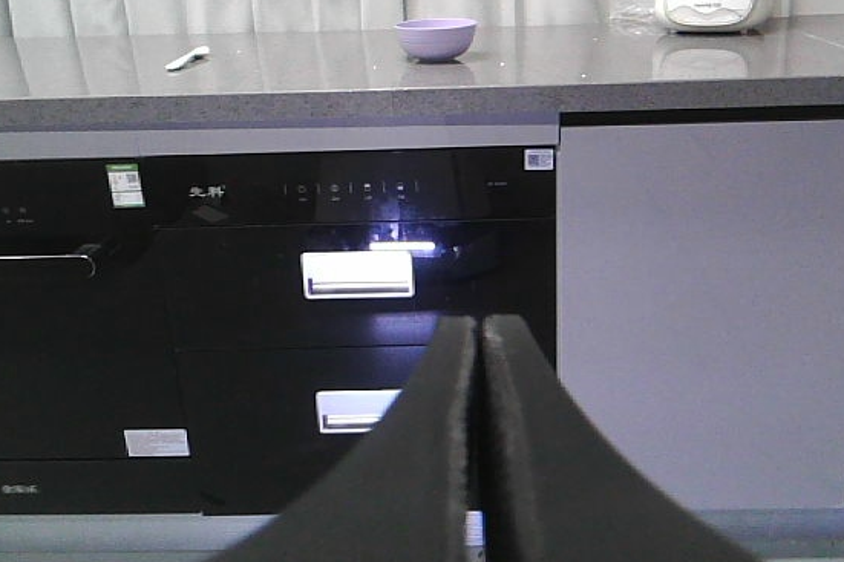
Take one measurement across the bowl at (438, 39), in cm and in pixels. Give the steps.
True span ≈ 11.7 cm
Edges: (399, 39), (472, 39)
Apparent span = 472 − 399 = 73 px
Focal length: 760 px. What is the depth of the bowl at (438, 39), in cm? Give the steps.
Distance from the camera = focal length × true span / apparent span = 760 × 11.7 / 73 = 121.8 cm
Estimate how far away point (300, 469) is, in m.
1.234
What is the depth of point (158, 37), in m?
1.603
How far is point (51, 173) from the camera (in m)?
1.083
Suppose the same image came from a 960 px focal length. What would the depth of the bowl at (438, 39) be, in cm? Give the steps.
Distance from the camera = focal length × true span / apparent span = 960 × 11.7 / 73 = 153.9 cm
